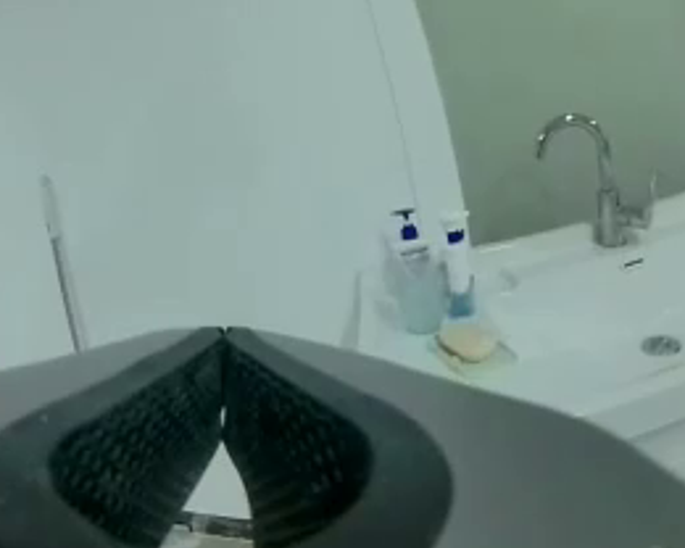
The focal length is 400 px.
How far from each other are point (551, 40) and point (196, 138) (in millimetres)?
903

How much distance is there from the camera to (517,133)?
0.938 metres

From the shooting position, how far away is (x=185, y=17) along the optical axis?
73.1cm

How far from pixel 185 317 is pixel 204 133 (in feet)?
1.489

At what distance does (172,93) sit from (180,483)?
0.901 meters

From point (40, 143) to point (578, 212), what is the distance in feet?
4.729

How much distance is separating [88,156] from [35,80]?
1.016ft

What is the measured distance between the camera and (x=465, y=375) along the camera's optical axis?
1.729 ft

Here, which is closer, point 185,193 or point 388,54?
point 388,54

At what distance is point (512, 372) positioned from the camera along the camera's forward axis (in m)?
0.506

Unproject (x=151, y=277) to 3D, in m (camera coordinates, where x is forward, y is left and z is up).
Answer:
(0.931, 0.462, -0.029)

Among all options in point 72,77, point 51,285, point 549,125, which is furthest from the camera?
point 51,285

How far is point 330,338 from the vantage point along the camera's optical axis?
0.927 m

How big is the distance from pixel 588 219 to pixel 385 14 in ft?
2.341

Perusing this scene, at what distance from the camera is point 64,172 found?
873mm

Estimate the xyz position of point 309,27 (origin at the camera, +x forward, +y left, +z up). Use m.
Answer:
(0.728, 0.048, 0.506)

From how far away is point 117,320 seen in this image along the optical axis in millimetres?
981

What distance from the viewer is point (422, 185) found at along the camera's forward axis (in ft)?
2.670

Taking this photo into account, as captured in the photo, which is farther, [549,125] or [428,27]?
[428,27]

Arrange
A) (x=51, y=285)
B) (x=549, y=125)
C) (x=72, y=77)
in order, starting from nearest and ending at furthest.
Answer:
(x=549, y=125)
(x=72, y=77)
(x=51, y=285)

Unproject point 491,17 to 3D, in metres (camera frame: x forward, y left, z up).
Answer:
(0.851, -0.401, 0.589)

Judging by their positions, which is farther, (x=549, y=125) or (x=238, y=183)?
(x=238, y=183)

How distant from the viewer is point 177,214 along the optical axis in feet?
2.870
